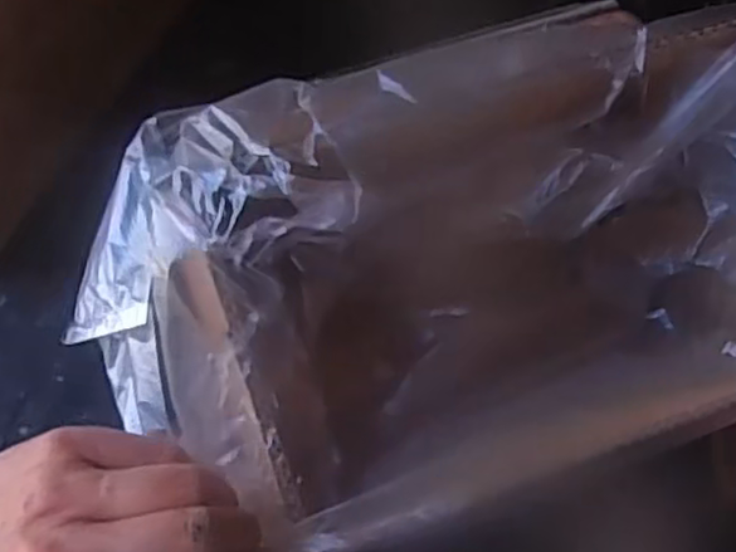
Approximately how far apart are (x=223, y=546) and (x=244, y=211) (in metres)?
0.113

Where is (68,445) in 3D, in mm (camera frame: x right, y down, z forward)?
(-99, 57, 284)

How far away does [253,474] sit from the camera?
30.5 centimetres

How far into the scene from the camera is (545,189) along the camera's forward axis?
33.5 centimetres

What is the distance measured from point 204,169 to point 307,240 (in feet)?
0.159

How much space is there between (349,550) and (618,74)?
7.85 inches

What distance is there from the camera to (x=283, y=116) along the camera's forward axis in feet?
0.931

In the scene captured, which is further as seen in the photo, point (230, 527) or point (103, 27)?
point (103, 27)

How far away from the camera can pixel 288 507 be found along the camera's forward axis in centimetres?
29.8

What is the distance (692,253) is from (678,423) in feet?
0.352

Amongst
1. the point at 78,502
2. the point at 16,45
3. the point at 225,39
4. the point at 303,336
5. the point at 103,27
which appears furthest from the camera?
the point at 225,39

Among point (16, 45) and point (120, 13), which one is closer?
point (16, 45)

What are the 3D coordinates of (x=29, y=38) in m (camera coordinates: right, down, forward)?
(-0.175, -0.124, 0.457)

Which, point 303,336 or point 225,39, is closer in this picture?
point 303,336

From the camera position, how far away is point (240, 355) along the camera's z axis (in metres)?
0.294

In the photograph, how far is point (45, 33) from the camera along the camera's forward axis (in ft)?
1.537

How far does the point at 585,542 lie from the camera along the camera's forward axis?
445 millimetres

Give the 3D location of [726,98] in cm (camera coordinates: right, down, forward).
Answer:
(14.7, -7.3, 32.1)

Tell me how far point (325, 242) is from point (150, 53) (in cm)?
38.0

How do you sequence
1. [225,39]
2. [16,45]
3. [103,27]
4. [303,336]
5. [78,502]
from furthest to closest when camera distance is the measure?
1. [225,39]
2. [103,27]
3. [16,45]
4. [303,336]
5. [78,502]

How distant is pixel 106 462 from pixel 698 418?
0.218m

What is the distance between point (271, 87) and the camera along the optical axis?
0.304 metres

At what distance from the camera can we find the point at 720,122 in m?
0.331
